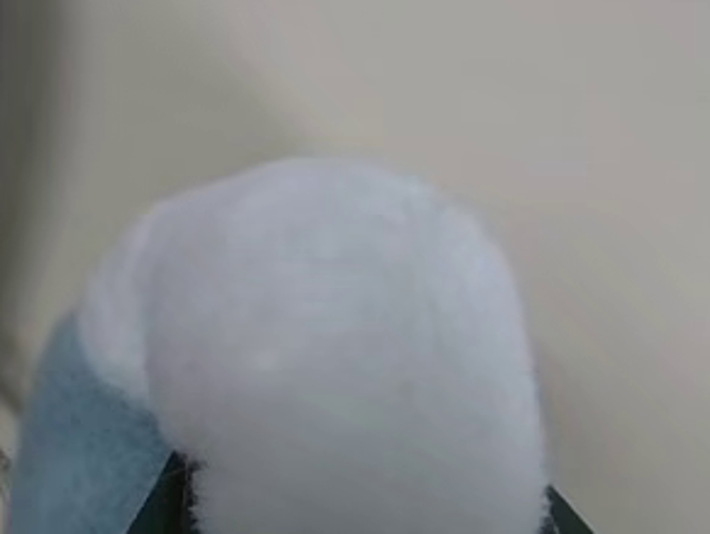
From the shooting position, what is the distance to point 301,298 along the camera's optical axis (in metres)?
0.070

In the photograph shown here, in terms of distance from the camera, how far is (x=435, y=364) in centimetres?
6.8

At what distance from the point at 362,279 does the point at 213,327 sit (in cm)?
1.2

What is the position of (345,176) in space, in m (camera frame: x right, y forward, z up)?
(-0.001, 0.082, 0.007)

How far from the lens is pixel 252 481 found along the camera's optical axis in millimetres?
65

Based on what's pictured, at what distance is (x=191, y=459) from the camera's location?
0.072 m

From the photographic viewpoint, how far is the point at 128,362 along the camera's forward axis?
8.5 cm

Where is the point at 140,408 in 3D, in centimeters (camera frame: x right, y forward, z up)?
(-1.9, 8.3, -1.3)

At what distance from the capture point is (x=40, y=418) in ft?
0.325

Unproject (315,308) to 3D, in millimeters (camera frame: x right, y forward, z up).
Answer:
(-3, 69, -3)

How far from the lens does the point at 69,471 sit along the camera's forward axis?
0.091 meters

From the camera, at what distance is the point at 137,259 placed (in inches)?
3.48

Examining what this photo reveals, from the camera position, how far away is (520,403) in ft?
0.238
